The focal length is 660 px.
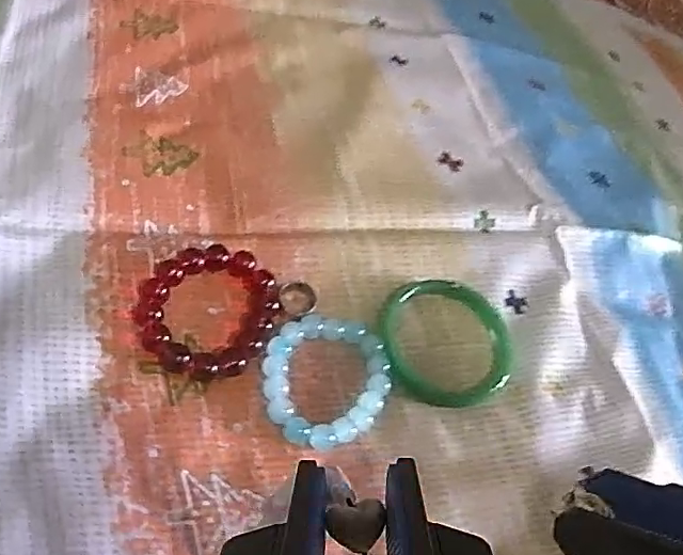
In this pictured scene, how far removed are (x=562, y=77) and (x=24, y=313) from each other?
0.524m

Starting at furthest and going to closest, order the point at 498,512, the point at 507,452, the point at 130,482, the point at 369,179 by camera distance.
1. the point at 369,179
2. the point at 507,452
3. the point at 498,512
4. the point at 130,482

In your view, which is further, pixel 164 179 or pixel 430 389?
pixel 164 179

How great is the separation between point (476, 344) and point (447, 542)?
0.261 metres

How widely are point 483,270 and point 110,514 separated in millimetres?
248

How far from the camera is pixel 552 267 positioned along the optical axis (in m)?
0.403

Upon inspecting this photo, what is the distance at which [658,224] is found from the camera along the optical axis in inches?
18.97

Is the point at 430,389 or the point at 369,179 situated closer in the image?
the point at 430,389

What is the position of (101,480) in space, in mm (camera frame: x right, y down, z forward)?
(-94, 78, 235)

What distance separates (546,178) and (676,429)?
0.666 feet

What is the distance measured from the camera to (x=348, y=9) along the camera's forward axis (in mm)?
526

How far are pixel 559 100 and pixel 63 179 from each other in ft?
1.403

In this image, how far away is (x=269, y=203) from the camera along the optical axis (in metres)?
0.360

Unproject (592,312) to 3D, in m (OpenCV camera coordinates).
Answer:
(0.159, 0.020, 0.393)

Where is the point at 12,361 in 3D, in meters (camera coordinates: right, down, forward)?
(-0.139, 0.033, 0.251)

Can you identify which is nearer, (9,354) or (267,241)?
(9,354)

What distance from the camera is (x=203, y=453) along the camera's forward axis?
25.9 centimetres

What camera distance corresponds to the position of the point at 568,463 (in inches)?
12.41

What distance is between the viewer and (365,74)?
470mm

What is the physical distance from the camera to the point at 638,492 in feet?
0.571

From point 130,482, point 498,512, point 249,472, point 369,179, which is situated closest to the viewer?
point 130,482

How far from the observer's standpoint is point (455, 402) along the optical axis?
317 millimetres

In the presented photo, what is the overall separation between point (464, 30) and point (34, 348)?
482mm
